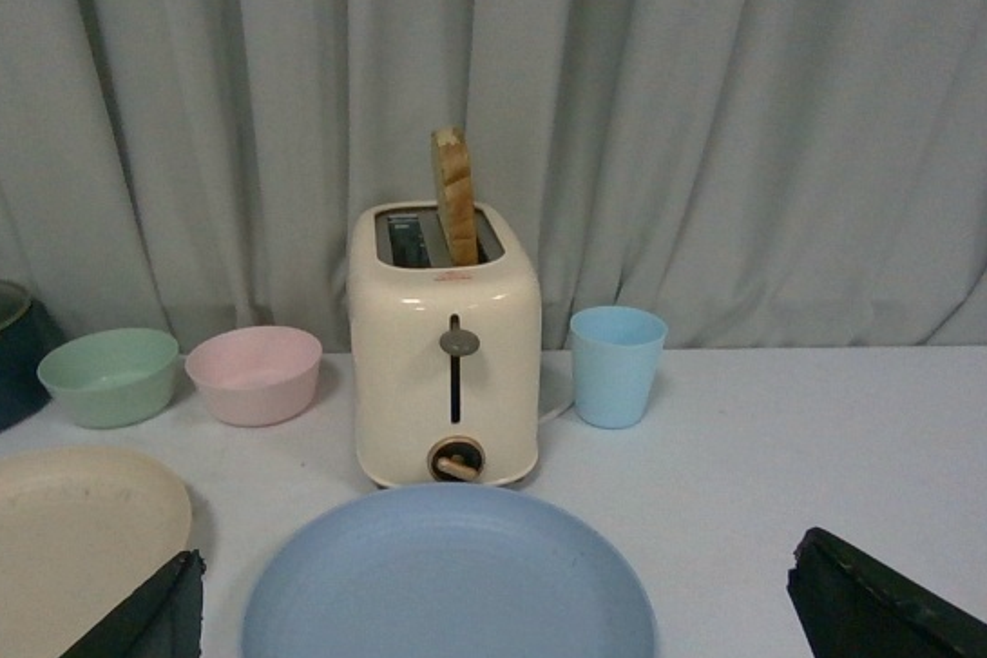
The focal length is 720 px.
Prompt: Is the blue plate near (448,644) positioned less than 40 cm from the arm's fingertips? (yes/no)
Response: Yes.

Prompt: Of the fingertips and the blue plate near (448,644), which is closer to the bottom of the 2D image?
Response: The blue plate near (448,644).

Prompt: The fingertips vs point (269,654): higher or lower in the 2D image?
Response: Higher.

